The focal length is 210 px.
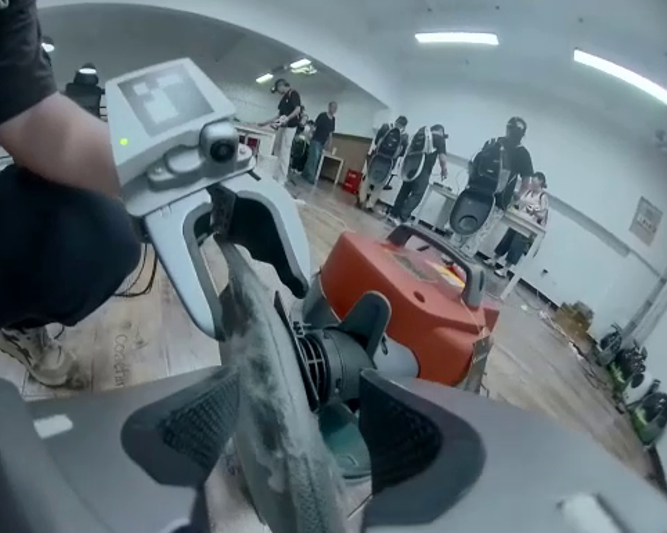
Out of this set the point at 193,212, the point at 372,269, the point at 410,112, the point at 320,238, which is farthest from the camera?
the point at 410,112

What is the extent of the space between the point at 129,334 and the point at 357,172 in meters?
5.25

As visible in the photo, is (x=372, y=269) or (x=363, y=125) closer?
(x=372, y=269)

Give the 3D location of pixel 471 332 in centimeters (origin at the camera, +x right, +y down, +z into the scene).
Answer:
(13.7, 6.4, 18.7)

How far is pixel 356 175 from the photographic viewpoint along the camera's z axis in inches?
192.01

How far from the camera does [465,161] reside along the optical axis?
135.57 inches

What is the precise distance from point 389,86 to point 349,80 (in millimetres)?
1048

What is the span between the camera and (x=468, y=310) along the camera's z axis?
0.658 feet

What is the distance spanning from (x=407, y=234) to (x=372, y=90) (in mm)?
4853

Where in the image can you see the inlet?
(328, 359)

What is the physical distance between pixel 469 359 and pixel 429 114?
16.346 feet

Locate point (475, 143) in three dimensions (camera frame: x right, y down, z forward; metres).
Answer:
(2.622, -2.196, 3.197)

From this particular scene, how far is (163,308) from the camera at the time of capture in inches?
20.25

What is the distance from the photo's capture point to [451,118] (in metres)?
3.33

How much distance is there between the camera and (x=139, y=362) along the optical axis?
1.155 ft

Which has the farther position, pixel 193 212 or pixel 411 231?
pixel 411 231

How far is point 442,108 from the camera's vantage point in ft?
11.12

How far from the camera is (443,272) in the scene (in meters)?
0.29
